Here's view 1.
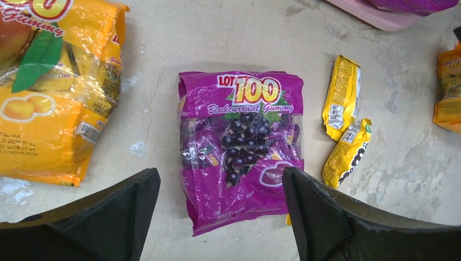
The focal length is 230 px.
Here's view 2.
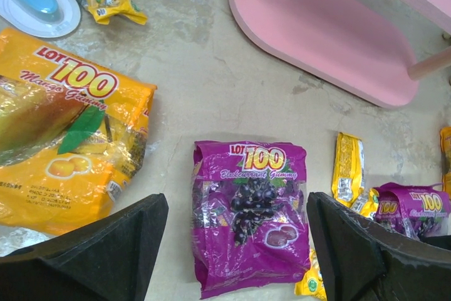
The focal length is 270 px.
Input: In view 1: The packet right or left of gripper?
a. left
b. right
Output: b.
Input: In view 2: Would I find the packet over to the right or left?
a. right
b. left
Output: b.
